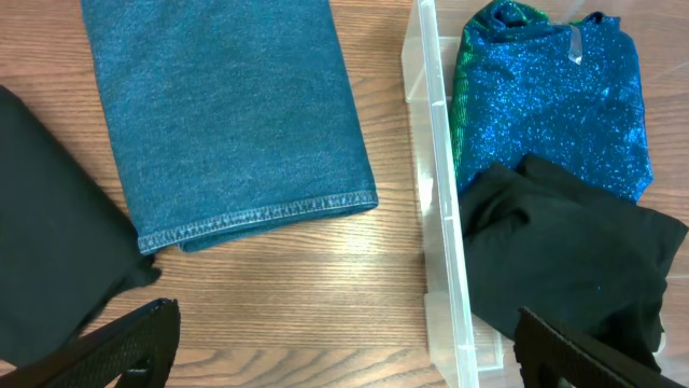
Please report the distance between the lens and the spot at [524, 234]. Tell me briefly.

Estimated at 304 mm.

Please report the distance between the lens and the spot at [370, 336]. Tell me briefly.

Estimated at 340 mm.

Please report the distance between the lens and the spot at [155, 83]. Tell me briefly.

Estimated at 313 mm.

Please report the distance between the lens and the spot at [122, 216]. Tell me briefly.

Estimated at 321 mm.

